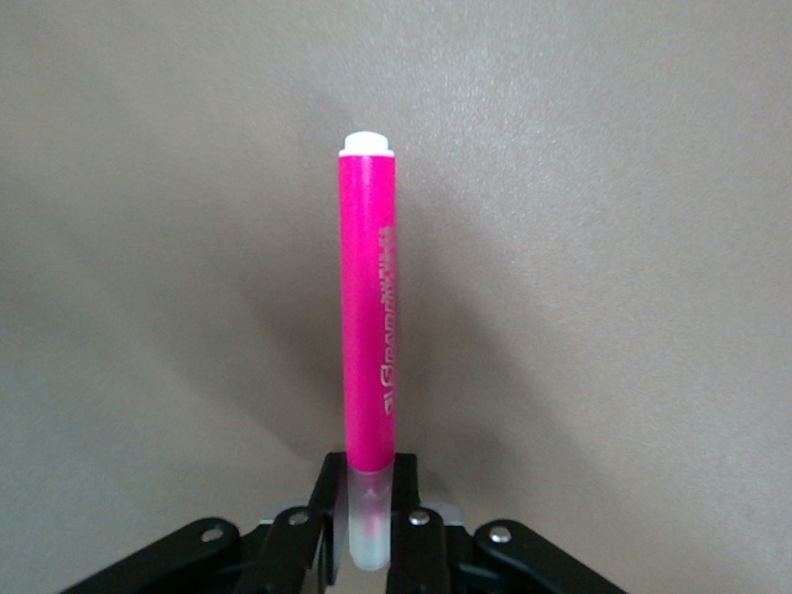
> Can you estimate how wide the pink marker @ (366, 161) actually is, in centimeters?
1.5cm
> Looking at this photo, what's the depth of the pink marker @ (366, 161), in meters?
0.117m
